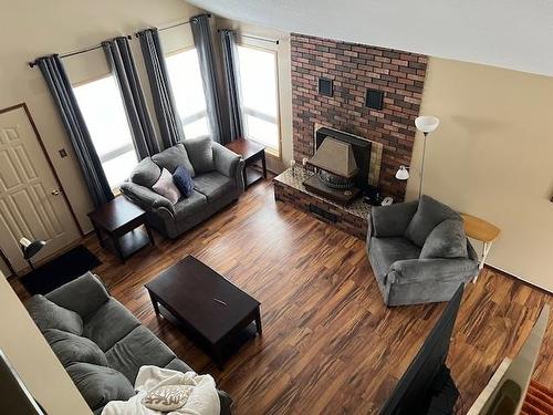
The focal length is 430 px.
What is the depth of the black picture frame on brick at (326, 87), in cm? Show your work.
Endpoints: (325, 78), (325, 96)
Real size ≈ 23.4 cm
Size in pixels = 96 − 78 = 18 px
Distance = focal length × real size / size in pixels = 430 × 23.4 / 18 = 559.0 cm
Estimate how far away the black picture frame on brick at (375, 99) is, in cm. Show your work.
Endpoints: (374, 89), (374, 109)
Real size ≈ 24.5 cm
Size in pixels = 109 − 89 = 20 px
Distance = focal length × real size / size in pixels = 430 × 24.5 / 20 = 526.8 cm
